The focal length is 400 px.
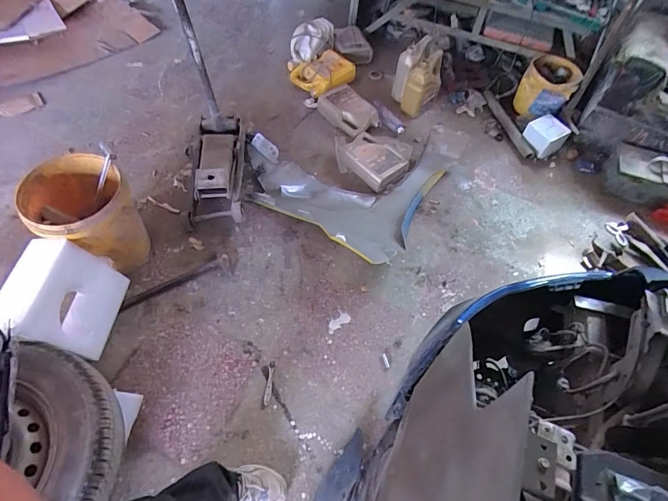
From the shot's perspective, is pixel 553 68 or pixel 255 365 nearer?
pixel 255 365

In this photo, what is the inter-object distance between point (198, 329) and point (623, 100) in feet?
7.013

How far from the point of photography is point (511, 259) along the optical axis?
5.551 feet

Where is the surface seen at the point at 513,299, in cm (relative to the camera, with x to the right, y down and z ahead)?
(49.8, 13.6, 110.7)

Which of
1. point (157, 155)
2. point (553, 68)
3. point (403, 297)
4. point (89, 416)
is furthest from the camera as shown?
point (553, 68)

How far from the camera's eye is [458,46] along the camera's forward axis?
2395 millimetres

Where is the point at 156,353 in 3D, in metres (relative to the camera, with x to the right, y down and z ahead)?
(-0.602, 0.351, 1.357)

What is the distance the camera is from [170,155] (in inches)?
75.61

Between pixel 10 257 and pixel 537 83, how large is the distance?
259.5 centimetres

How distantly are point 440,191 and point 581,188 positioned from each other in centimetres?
72.8

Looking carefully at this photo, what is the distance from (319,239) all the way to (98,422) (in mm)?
973

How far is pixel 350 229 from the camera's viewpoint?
1720 millimetres

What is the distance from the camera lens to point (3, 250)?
155.2 centimetres

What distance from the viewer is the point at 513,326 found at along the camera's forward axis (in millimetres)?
1134

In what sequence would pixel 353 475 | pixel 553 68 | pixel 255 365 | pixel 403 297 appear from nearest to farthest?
pixel 353 475 → pixel 255 365 → pixel 403 297 → pixel 553 68

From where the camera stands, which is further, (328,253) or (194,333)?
(328,253)

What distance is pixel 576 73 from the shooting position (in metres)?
2.128

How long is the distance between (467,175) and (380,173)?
46.0 cm

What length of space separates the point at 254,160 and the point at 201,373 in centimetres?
101.2

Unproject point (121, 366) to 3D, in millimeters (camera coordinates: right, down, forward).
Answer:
(-702, 385, 1317)

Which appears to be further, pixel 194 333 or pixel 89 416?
pixel 194 333

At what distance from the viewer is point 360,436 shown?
126.8cm

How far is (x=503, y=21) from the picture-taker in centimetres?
220.9
